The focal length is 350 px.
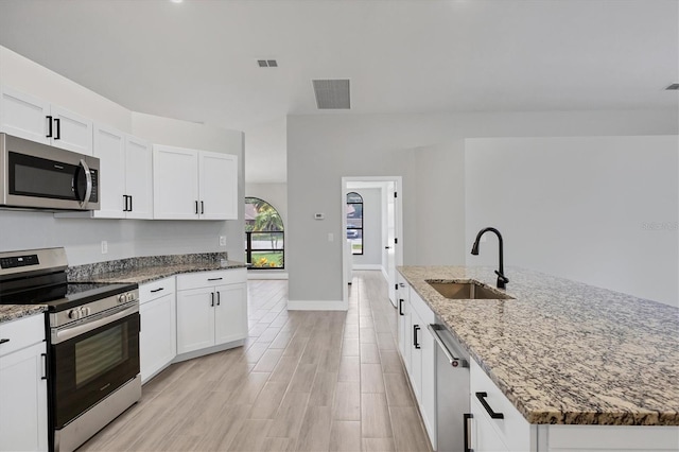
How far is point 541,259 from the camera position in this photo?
15.2ft

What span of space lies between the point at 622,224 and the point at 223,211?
5.02 m

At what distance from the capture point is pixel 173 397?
2.59 meters

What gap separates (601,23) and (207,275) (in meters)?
4.18

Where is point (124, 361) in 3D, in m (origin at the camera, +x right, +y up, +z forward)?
(-1.45, -0.92, 2.37)

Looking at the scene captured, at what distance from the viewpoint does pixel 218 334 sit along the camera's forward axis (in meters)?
3.46

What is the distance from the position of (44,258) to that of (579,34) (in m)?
4.75

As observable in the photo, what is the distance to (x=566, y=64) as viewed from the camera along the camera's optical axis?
3.77 m

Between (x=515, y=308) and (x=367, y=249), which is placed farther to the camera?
(x=367, y=249)

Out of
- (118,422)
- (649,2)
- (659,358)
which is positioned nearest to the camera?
(659,358)

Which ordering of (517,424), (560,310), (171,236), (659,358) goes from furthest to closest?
(171,236) > (560,310) > (659,358) > (517,424)

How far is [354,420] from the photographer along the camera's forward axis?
228 centimetres

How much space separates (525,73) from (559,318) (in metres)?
3.54

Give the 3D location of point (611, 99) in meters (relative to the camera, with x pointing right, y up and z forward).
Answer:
(3.71, 1.73, 4.76)

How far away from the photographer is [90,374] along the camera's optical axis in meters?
2.06

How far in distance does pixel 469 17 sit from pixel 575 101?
291 cm

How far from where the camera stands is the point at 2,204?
191 centimetres

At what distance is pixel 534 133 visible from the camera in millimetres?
5223

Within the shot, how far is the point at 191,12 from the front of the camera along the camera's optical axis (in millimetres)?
2801

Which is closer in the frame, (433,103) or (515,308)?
(515,308)

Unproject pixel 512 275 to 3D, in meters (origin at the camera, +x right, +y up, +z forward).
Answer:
(1.30, -0.37, 2.62)

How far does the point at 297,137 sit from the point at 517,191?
3.21 metres

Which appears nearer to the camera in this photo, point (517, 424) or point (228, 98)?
point (517, 424)
